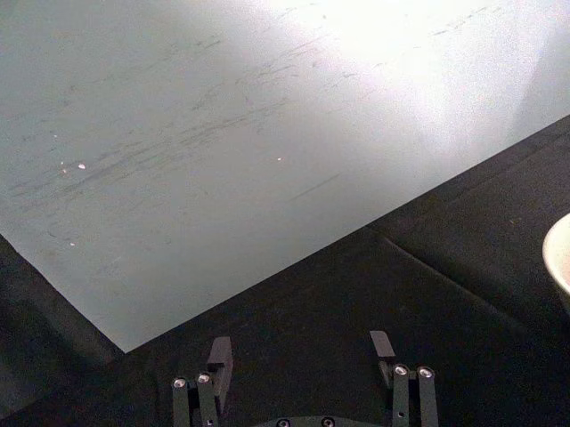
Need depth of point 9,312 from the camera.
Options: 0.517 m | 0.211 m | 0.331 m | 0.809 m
0.517 m
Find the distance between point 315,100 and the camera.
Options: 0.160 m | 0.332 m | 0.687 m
0.687 m
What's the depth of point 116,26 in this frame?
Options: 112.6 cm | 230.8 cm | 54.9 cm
54.9 cm
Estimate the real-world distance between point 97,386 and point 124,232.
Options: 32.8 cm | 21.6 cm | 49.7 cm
32.8 cm
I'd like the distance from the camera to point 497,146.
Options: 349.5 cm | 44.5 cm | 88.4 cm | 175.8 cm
88.4 cm
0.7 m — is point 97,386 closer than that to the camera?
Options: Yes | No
Yes
